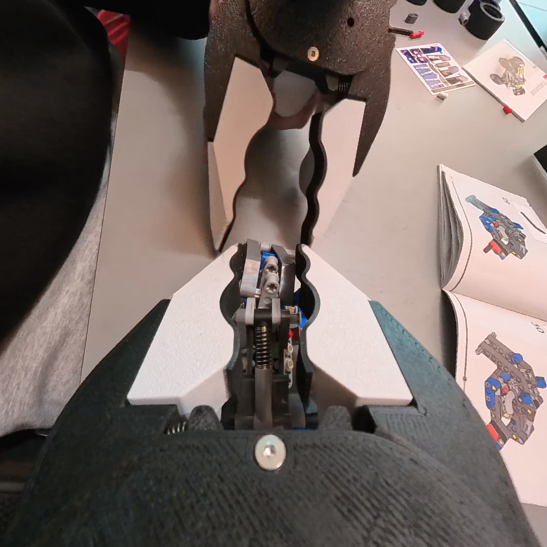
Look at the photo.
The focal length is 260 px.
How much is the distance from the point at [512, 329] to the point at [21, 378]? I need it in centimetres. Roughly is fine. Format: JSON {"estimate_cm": 36}
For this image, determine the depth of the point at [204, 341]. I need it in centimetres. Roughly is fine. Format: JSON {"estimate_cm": 8}
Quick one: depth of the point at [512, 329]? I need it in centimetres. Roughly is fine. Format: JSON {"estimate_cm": 20}
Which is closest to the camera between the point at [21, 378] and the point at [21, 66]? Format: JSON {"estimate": "point at [21, 66]"}
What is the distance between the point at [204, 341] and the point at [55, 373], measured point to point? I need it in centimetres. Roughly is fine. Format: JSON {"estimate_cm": 20}
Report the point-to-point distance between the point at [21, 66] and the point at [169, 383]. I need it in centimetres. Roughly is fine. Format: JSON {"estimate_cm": 23}
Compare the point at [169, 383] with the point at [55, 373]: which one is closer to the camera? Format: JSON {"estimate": "point at [169, 383]"}
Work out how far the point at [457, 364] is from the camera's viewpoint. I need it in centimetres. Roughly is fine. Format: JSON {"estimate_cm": 18}
